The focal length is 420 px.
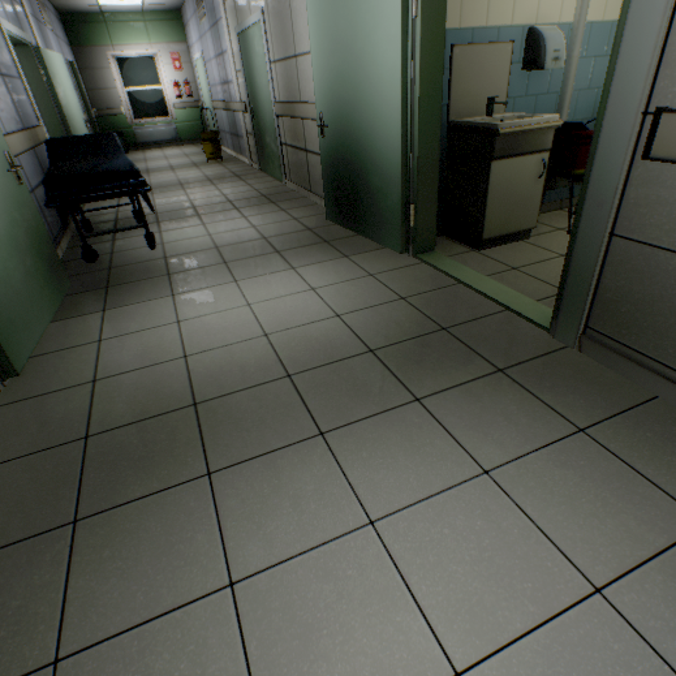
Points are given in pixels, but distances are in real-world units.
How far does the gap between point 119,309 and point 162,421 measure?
1.53 metres

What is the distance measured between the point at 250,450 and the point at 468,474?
36.1 inches

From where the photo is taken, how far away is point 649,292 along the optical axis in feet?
6.03

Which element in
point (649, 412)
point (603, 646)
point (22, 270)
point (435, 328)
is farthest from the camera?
point (22, 270)

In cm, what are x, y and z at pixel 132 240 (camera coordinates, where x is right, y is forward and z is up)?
(-230, 474, 108)

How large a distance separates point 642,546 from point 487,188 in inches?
109

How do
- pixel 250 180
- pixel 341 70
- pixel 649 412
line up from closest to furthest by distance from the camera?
pixel 649 412 → pixel 341 70 → pixel 250 180

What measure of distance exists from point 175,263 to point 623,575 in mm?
3894

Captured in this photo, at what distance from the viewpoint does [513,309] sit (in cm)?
265

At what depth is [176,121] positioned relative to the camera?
13016 millimetres

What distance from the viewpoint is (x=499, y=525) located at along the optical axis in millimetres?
1411

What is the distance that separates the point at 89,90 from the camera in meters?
11.9

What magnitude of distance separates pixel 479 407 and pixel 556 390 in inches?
15.9

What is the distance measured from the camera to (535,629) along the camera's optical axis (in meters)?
1.13

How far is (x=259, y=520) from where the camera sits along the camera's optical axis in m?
1.51

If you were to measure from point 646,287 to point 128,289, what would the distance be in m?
3.53

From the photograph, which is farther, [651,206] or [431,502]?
[651,206]

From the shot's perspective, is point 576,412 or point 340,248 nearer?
point 576,412

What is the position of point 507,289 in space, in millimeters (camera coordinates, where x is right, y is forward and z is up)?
(1179, 2891, 329)

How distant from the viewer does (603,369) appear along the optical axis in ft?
6.89

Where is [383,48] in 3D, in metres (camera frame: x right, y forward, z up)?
(0.33, 3.05, 2.06)

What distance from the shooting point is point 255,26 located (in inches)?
237

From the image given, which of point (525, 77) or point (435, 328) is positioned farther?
point (525, 77)
